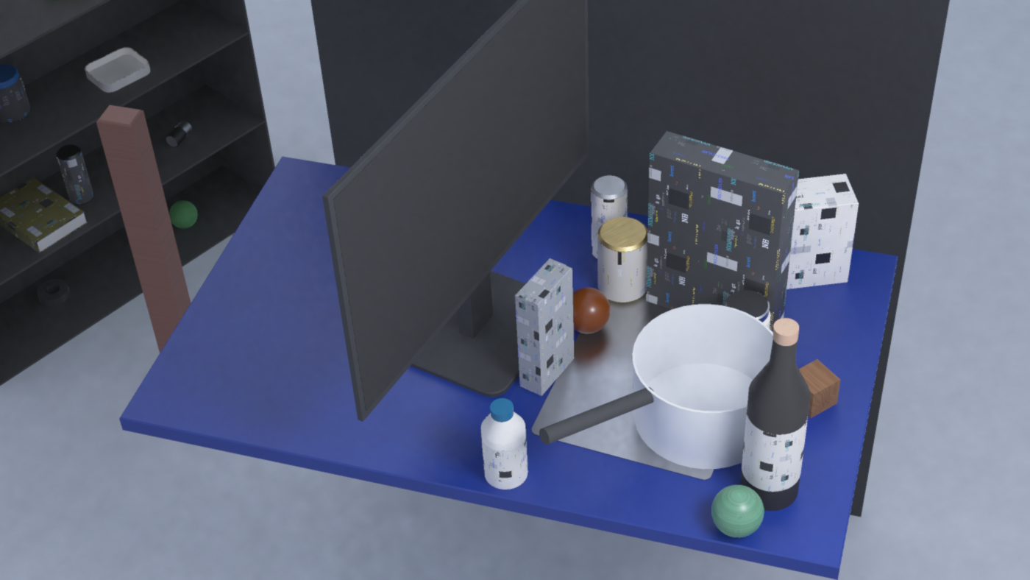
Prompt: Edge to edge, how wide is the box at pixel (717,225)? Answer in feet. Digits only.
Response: 0.7

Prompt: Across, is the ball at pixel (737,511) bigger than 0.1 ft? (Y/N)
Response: Y

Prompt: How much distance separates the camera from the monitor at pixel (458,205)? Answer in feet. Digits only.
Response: 7.0

